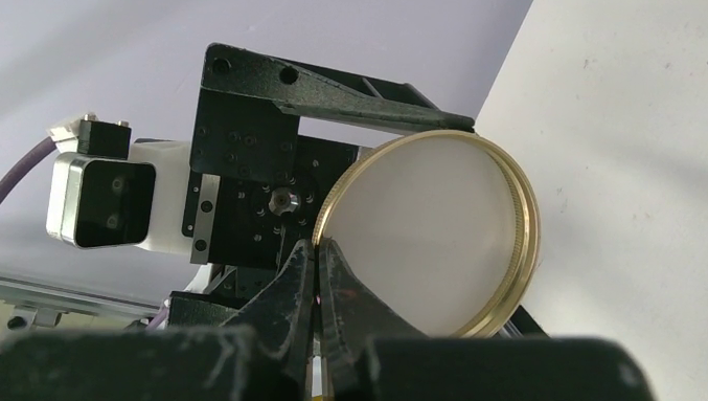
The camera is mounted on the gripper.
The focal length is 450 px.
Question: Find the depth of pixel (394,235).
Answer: That's 161 mm.

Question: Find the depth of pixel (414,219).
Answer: That's 162 mm.

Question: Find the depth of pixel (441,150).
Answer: That's 158 mm.

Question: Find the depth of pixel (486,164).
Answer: That's 165 mm.

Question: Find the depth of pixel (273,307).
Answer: That's 87 mm.

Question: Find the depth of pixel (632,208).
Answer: That's 409 mm.

